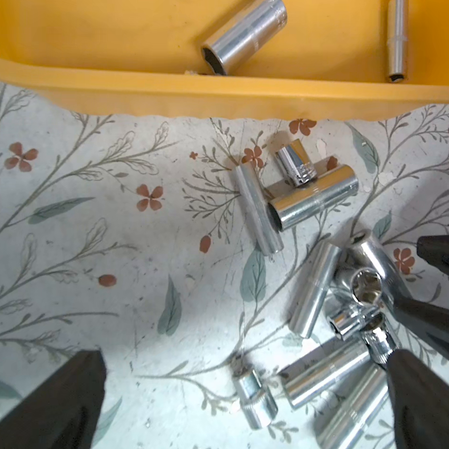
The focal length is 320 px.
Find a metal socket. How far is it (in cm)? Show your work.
Location: (259, 20)
Edges: (209, 65), (282, 1)
Size in pixels = √((282 − 209)² + (65 − 1)²) = 97 px
Physical size ≈ 5.0 cm
Distance from the camera = focal length × physical size ÷ size in pixels = 320 × 5.0 ÷ 97 = 16.5 cm
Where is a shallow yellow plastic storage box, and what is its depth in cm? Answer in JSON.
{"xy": [76, 1], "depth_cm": 16.2}
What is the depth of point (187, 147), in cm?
16.7
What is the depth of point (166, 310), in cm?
15.7
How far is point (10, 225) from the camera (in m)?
0.15
